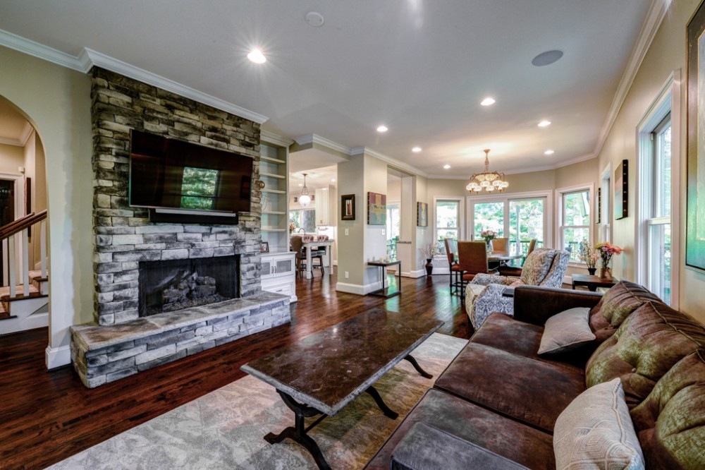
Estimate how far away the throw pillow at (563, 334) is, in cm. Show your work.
Edges: (537, 353), (595, 335)
Actual size ≈ 37.2 cm
Apparent size = √((595 - 537)² + (353 - 335)²) = 61 px
Focal length ≈ 290 px
Depth = focal length · actual size / apparent size = 290 · 37.2 / 61 = 176.9 cm
